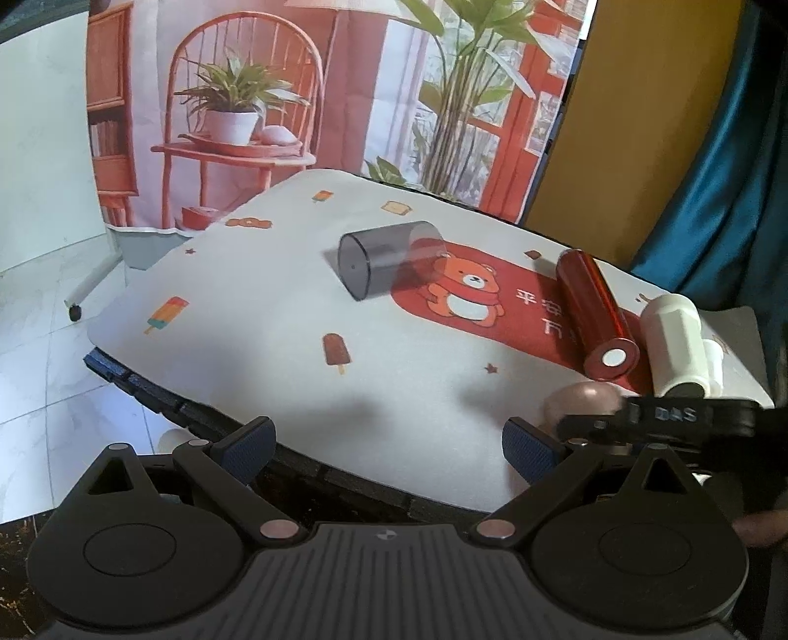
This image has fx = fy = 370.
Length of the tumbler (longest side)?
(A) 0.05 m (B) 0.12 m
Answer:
B
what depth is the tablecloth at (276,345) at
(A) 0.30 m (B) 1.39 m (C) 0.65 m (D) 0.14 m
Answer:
A
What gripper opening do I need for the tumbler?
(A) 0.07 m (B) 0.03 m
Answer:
A
